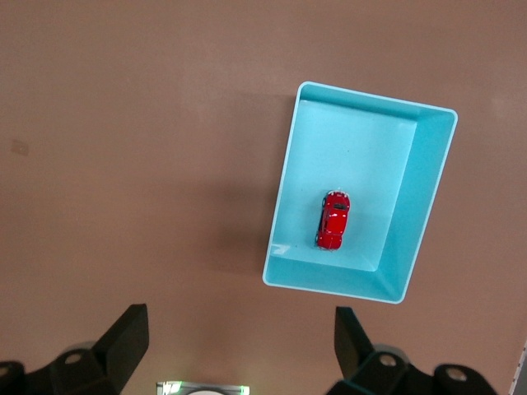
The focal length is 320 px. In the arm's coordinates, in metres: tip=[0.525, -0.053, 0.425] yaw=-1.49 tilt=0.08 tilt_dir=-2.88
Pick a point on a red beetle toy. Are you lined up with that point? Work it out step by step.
Red beetle toy: pixel (333, 220)
Spot straight below the gripper: (253, 186)
Offset right in the picture ≈ 0.138 m
Offset up in the picture ≈ -0.054 m
Picture right, in the arm's axes = (cos(yaw), sin(yaw)) = (cos(-1.49), sin(-1.49)) = (0.081, -0.997)
Picture up, in the arm's axes = (-sin(yaw), cos(yaw)) = (0.997, 0.081)
Move = offset right × picture right + offset up × picture up = 0.138 × (0.081, -0.997) + (-0.054) × (0.997, 0.081) = (-0.043, -0.142) m
Goal = tip + move = (0.525, -0.053) + (-0.043, -0.142) = (0.482, -0.195) m
Distance to move = √((-0.043)² + (-0.142)²) = 0.148 m
Lined up (within 0.02 m)? 0.148 ≥ 0.02, so no
